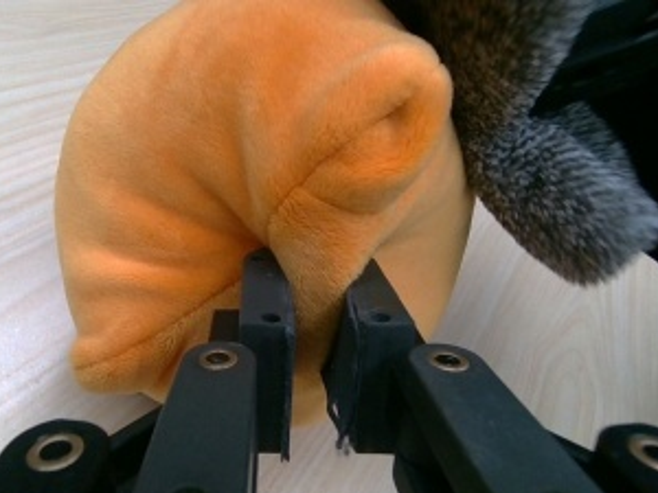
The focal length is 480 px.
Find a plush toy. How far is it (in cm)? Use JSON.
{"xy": [259, 136], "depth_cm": 8.2}
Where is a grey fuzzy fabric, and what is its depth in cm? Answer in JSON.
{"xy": [551, 176], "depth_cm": 10.8}
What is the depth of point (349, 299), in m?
0.086
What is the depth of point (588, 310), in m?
0.285
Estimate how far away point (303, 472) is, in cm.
16.3
